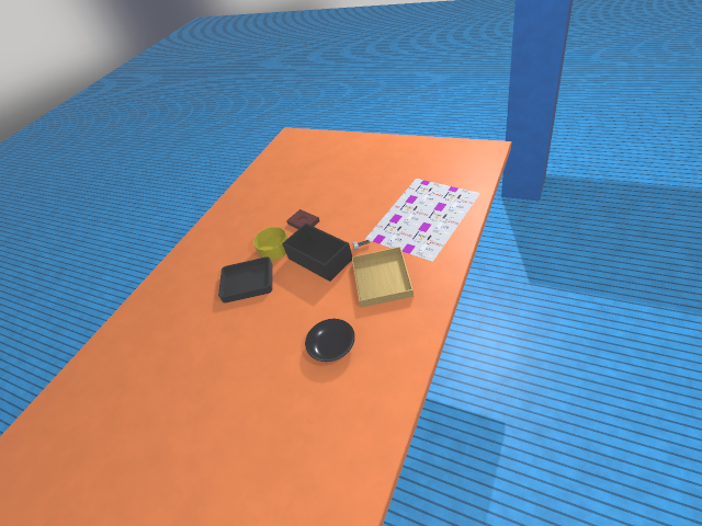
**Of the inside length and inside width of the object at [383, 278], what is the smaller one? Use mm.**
126 millimeters

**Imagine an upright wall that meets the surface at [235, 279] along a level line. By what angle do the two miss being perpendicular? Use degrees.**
0 degrees

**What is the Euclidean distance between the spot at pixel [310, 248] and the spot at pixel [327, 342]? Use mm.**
324 millimeters

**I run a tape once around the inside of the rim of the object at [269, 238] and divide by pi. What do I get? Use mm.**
92 millimeters

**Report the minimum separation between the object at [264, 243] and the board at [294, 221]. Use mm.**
49 millimeters

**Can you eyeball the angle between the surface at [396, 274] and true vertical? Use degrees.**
90 degrees

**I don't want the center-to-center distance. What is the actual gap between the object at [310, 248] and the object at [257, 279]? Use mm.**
47 millimeters

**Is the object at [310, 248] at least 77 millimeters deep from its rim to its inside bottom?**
no

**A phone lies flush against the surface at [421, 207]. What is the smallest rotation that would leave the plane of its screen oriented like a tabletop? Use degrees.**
0 degrees

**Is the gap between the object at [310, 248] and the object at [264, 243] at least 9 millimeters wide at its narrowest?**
yes

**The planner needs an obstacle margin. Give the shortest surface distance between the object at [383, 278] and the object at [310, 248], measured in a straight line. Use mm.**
11 millimeters

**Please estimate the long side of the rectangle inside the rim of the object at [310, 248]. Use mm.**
151 millimeters

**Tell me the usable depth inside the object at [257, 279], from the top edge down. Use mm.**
19 millimeters

